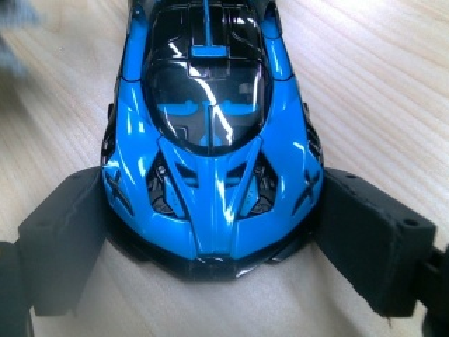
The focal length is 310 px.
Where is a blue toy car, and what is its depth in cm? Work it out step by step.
Pixel: (212, 153)
Opposite edges: (104, 139), (317, 139)
Size in pixels = 317 − 104 = 213 px
True size ≈ 6.2 cm
Distance from the camera = focal length × true size ÷ size in pixels = 310 × 6.2 ÷ 213 = 9.0 cm
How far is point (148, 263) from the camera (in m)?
0.099
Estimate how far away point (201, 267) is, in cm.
7.3
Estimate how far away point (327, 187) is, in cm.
8.2
